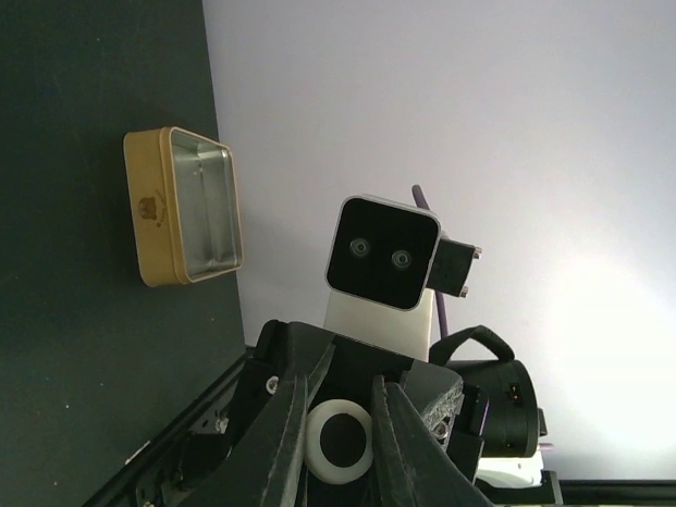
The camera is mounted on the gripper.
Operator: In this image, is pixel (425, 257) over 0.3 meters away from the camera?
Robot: Nope
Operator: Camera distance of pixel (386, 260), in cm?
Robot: Depth: 18 centimeters.
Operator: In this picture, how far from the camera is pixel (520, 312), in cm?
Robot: Estimated at 75 centimeters.
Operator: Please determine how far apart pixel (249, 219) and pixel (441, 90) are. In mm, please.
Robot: I get 415 millimeters.
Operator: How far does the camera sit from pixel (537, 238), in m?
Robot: Around 0.73 meters.
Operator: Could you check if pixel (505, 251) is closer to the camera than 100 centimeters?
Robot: Yep
